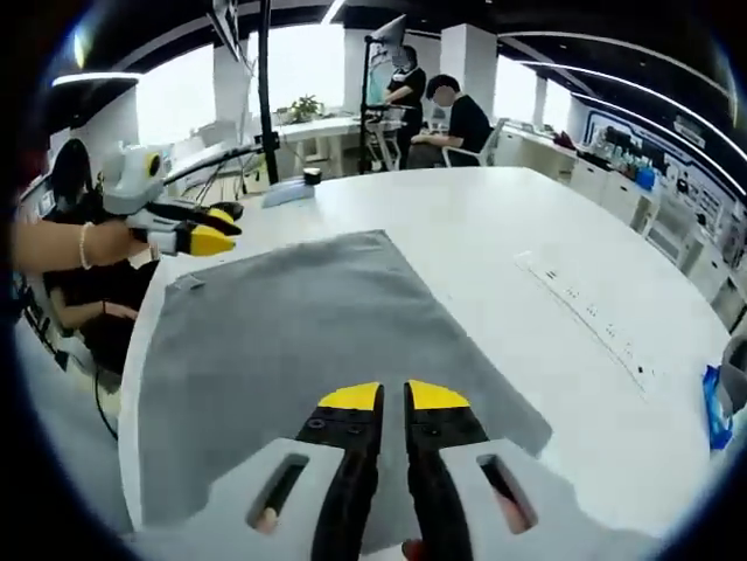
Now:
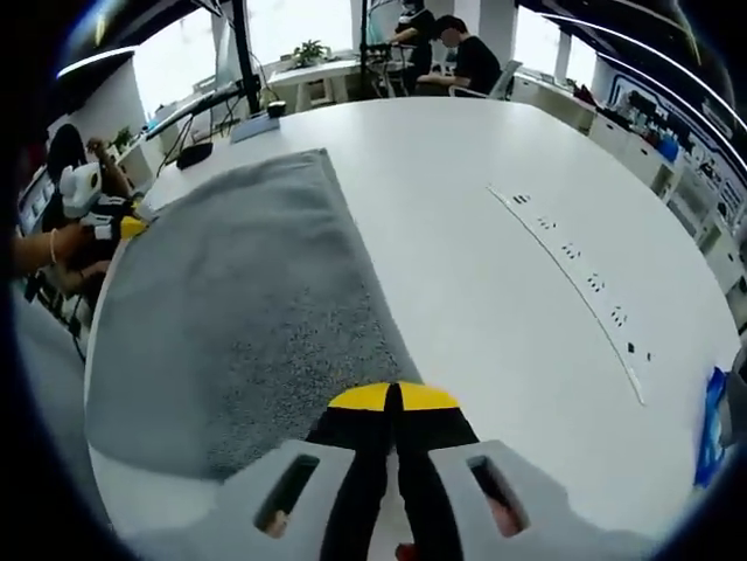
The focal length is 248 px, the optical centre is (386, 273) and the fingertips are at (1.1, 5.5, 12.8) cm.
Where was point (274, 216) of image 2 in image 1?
[366, 303]
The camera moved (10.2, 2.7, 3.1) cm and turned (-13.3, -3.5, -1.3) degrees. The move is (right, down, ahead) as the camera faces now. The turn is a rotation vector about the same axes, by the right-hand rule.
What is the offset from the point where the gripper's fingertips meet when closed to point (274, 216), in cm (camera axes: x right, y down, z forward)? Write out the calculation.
Match in image 1: (366, 303)
Lens distortion: too large to triangulate
Depth by eye ≈ 22.2 cm
Right of the camera ≈ -11.0 cm
Down from the camera ≈ -5.6 cm
From the fingertips = (right, down, depth) - fingertips = (-11.0, -5.6, 22.2) - (1.1, 5.5, 12.8) = (-12.1, -11.1, 9.4) cm
Between the fingers? no
